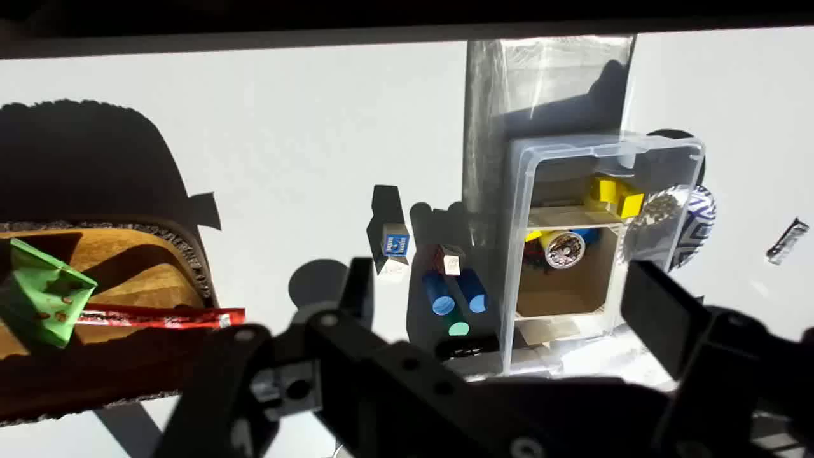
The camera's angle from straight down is 32 degrees.
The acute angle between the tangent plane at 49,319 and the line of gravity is 80 degrees.
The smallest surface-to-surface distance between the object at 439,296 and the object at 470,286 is 1.9 centimetres.
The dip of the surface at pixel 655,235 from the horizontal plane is 30 degrees.
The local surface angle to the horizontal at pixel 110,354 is 11 degrees.
